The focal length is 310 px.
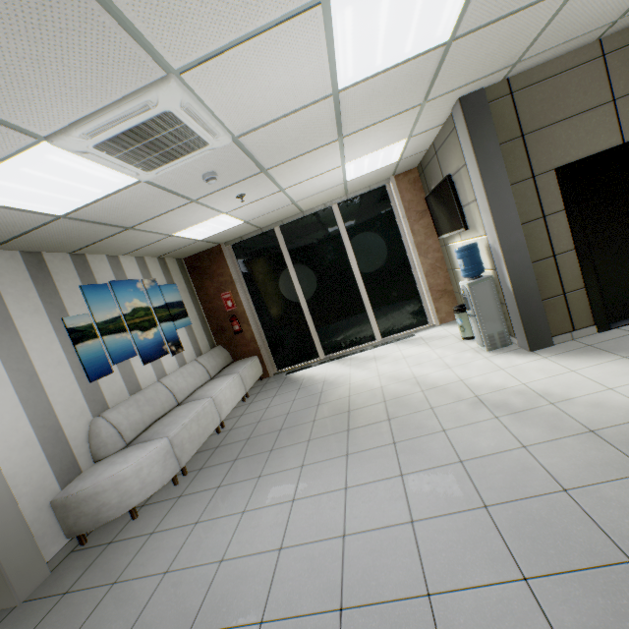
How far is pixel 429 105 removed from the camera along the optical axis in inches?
146

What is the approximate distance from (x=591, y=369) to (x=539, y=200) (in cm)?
205

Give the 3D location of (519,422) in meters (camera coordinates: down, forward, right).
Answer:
(0.97, 2.83, 1.85)

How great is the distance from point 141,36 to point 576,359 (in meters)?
4.73

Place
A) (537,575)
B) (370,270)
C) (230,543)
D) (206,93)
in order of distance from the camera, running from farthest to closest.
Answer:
(370,270) → (230,543) → (206,93) → (537,575)

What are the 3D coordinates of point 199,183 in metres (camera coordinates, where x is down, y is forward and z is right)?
(-1.50, 3.61, -1.32)

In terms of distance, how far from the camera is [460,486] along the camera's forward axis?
236 cm

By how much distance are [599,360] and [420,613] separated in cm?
322

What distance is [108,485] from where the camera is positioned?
329 cm

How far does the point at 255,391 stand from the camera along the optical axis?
6711 mm

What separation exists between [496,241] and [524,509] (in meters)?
3.11

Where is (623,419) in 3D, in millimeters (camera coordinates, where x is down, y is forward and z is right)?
(814, 2447, 2405)

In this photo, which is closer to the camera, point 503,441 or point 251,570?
point 251,570

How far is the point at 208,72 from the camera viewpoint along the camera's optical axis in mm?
2025

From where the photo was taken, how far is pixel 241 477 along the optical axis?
3.54m

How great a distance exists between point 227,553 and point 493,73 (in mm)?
5381

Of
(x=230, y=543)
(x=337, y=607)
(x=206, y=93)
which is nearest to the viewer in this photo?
(x=337, y=607)

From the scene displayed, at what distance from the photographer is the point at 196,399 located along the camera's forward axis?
5152 mm

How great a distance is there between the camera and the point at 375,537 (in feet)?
7.14

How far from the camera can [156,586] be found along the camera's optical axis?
7.95 feet

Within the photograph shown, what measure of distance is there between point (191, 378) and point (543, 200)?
5.99 metres

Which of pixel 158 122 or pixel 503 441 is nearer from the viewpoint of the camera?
pixel 158 122
